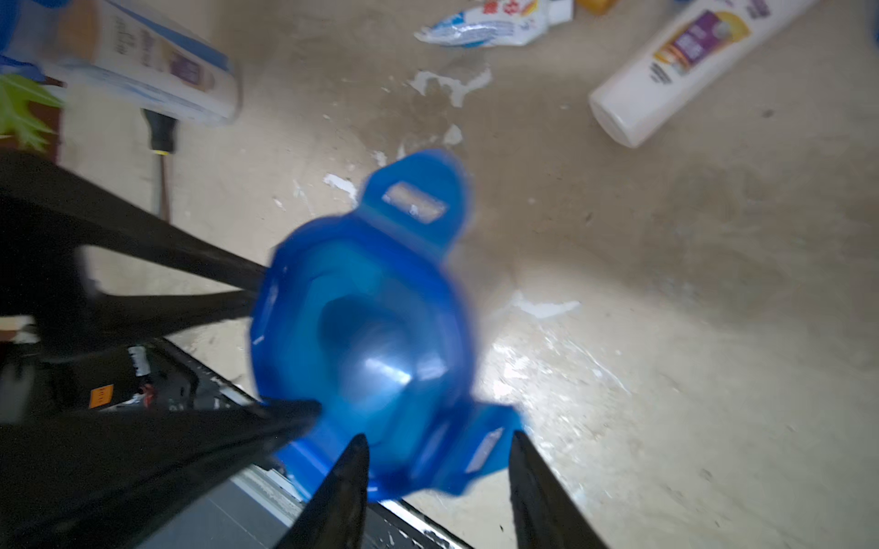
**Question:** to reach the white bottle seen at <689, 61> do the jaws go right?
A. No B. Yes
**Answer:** B.

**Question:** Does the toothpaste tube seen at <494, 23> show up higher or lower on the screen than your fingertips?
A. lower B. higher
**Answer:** B.

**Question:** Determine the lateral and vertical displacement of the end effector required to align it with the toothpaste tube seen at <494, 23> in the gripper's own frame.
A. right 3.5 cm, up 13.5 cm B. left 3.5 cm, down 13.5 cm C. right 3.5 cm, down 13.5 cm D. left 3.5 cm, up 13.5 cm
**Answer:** A.

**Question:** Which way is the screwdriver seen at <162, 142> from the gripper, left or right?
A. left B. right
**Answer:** A.

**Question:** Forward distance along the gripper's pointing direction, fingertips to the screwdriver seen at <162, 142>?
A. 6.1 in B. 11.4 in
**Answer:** B.

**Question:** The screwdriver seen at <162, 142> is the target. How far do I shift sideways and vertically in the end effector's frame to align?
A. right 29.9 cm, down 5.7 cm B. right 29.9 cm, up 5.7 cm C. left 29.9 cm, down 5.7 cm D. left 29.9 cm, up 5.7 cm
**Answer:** D.

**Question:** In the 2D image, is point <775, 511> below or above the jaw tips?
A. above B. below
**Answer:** B.

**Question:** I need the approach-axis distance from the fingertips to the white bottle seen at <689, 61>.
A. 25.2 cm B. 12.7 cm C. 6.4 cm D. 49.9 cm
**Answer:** B.

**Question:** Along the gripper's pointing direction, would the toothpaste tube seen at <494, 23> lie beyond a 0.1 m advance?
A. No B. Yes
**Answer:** B.

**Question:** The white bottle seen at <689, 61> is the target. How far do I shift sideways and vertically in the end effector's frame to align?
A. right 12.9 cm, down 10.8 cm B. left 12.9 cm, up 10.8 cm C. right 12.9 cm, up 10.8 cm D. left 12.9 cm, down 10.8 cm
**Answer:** C.

